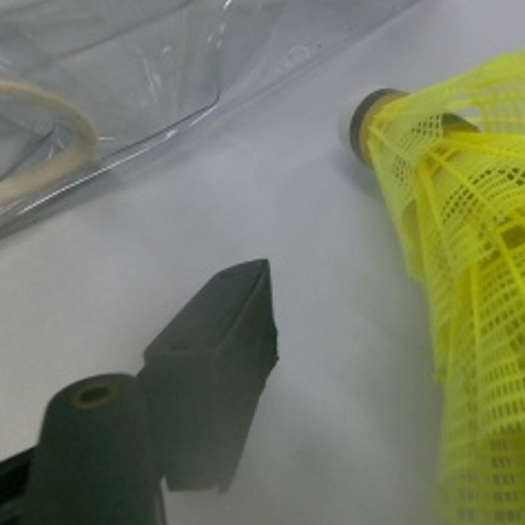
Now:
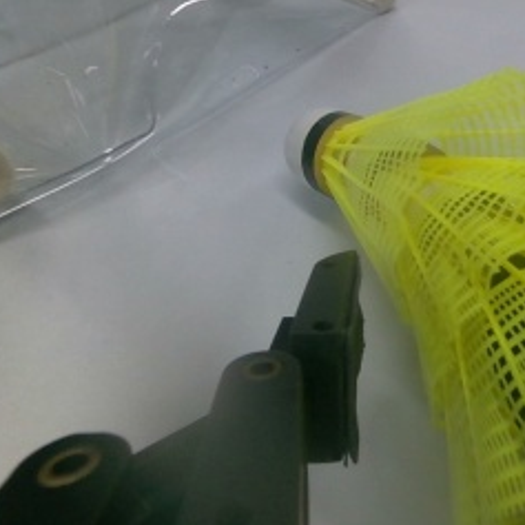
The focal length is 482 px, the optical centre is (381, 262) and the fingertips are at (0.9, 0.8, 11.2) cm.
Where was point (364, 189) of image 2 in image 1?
[397, 154]
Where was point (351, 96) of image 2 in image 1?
[400, 73]
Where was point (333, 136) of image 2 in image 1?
[381, 109]
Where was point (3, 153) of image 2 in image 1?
[90, 123]
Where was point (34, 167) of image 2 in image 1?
[113, 136]
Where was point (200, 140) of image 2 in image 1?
[258, 114]
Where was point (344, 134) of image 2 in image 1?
[390, 107]
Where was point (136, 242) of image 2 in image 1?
[199, 204]
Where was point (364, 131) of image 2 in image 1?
[405, 105]
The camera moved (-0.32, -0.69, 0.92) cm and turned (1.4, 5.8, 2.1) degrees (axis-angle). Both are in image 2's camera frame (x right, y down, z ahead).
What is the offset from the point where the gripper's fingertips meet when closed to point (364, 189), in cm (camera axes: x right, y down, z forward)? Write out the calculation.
In image 1: (397, 154)
Lens distortion: small
With the camera's turn undone = (397, 154) rotated by (-1.4, -5.8, -2.1) degrees = (344, 166)
Parallax in y = 166 − 189 = -23 px
Pixels from centre = 166 − 262 = -96 px
Depth = (focal length × move down − pixels from centre × move ahead) / parallax = (482 × (-0.69) − (-96) × 0.92) / (-23) = (-332.58 − (-88.32)) / (-23) = -244.26 / (-23) = 10.6 cm
Right of the camera = (x − centre x) × depth / focal length = (364 − 381) × 10.6 / 482 = -0.4 cm
Down from the camera = (y − centre y) × depth / focal length = (189 − 262) × 10.6 / 482 = -1.6 cm
Offset = (right, down, depth) − fingertips = (-0.4, -1.6, 10.6) − (0.9, 0.8, 11.2) = (-1.3, -2.4, -0.6) cm
Between the fingers? no
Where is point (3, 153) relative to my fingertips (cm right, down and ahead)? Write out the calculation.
In image 1: (90, 123)
Lens distortion: small
With the camera's turn undone = (90, 123) rotated by (-1.4, -5.8, -2.1) degrees = (16, 139)
Parallax in y = 139 − 153 = -14 px
Pixels from centre = 139 − 262 = -123 px
Depth = (focal length × move down − pixels from centre × move ahead) / parallax = (482 × (-0.69) − (-123) × 0.92) / (-14) = (-332.58 − (-113.16)) / (-14) = -219.42 / (-14) = 15.7 cm
Right of the camera ≈ -12.5 cm
Down from the camera ≈ -3.6 cm
Offset = (right, down, depth) − fingertips = (-12.5, -3.6, 15.7) − (0.9, 0.8, 11.2) = (-13.4, -4.4, 4.5) cm
Between the fingers? no
